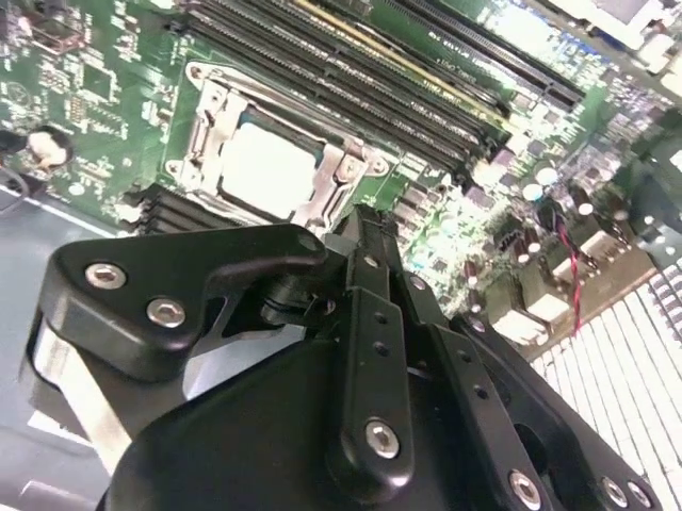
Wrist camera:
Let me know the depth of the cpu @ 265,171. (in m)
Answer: 0.207 metres.
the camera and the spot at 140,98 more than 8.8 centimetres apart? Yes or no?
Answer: Yes.
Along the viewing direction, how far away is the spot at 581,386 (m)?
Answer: 0.183 metres.
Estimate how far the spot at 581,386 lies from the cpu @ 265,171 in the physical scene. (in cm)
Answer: 17.4 centimetres.
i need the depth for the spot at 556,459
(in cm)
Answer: 8.8 centimetres.
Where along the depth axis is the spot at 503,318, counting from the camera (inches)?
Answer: 8.4 inches.
